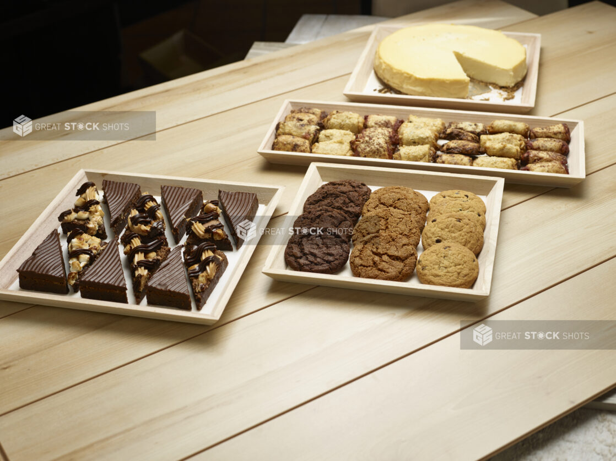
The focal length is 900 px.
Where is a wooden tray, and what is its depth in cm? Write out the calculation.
Location: (425, 166)
Endpoints: (267, 131), (583, 153)
Size in pixels = sqrt((583 - 267)**2 + (153 - 131)**2) = 317 px
True size ~ 43.6 cm
Distance = focal length * true size / size in pixels = 900 * 43.6 / 317 = 123.8 cm
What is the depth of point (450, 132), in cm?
127.7
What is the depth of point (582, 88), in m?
1.391
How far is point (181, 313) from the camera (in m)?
1.028
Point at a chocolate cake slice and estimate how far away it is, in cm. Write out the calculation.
Location: (204, 269)
Endpoints: (199, 309), (205, 241)
Size in pixels = sqrt((205 - 199)**2 + (309 - 241)**2) = 68 px
True size ~ 8.1 cm
Distance = focal length * true size / size in pixels = 900 * 8.1 / 68 = 107.2 cm
